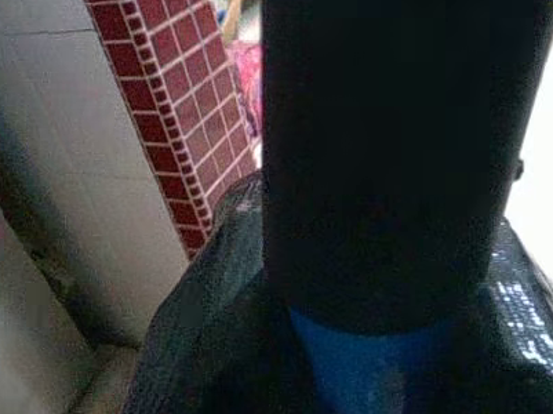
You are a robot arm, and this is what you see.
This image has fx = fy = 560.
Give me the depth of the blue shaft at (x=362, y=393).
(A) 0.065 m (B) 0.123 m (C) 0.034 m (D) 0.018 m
A
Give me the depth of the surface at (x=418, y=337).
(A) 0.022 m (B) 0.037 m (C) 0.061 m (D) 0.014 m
C
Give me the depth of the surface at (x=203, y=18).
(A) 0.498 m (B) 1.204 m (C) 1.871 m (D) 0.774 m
D
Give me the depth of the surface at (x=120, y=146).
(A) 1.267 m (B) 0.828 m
B
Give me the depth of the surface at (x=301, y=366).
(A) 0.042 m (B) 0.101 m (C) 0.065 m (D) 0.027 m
C
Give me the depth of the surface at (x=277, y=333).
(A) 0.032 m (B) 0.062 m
B
